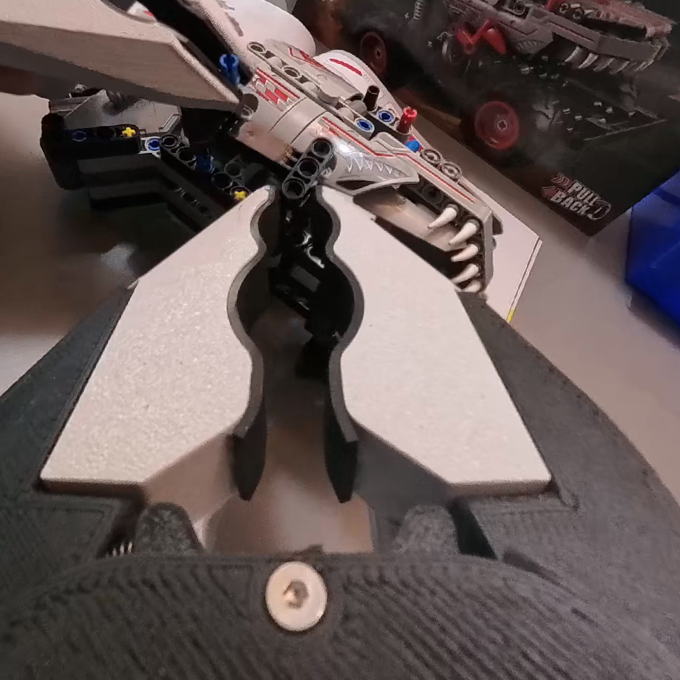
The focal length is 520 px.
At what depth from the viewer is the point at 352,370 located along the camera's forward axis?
0.267 ft

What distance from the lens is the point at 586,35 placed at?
0.904 feet

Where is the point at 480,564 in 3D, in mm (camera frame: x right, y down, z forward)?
(14, 21, 59)

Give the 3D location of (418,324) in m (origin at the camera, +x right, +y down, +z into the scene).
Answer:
(0.013, -0.004, 0.090)

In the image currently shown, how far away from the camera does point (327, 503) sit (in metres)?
0.186

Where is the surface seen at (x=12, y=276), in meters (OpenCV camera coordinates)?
(-0.111, -0.022, 0.165)

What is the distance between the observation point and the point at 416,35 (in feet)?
1.006

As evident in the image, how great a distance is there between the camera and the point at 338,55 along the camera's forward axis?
0.989ft

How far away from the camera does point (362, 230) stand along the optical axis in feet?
0.360

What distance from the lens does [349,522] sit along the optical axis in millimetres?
187

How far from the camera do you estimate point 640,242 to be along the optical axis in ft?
1.192

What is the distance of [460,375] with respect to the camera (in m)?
0.082
